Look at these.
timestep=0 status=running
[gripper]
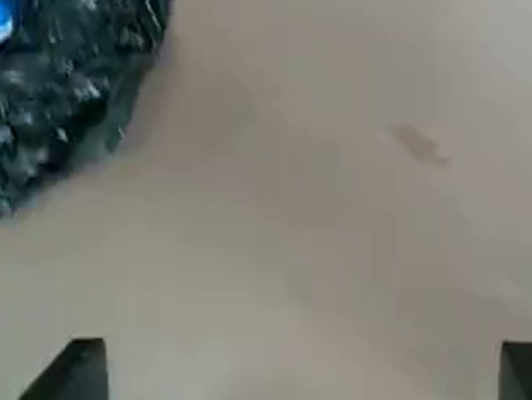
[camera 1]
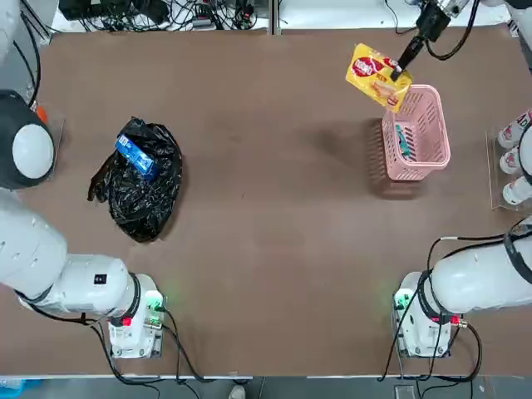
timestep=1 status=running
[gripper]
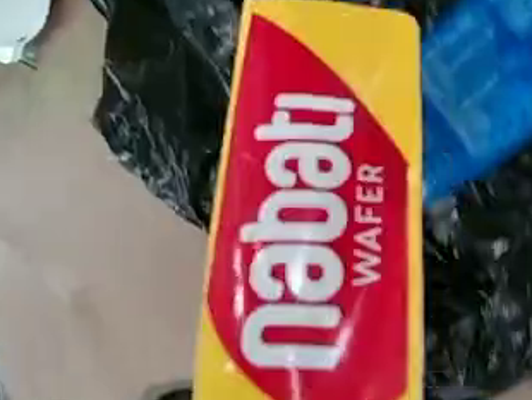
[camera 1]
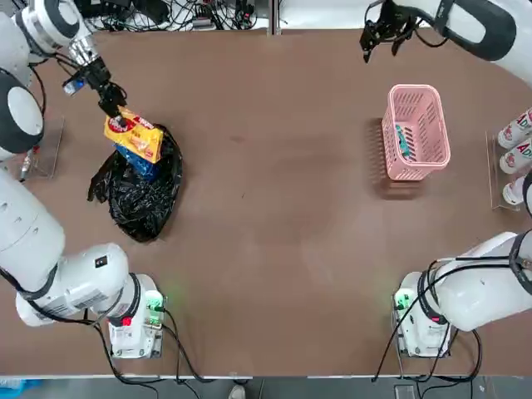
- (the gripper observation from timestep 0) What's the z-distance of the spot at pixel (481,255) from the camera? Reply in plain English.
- Roughly 0.683 m.
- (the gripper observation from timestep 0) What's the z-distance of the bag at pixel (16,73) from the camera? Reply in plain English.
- About 0.574 m from the camera.
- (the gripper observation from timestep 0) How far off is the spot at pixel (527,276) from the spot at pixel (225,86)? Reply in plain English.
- ~0.382 m
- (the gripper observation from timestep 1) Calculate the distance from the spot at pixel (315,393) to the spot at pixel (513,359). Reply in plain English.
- Just about 0.271 m.
